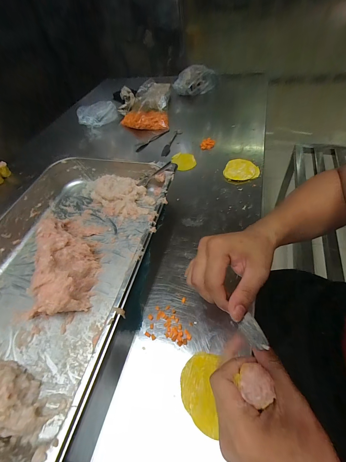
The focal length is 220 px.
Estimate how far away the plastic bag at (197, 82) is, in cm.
90.0
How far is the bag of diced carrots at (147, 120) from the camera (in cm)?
76.3
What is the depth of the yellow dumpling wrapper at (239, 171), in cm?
56.8
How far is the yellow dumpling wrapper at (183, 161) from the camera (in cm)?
62.6
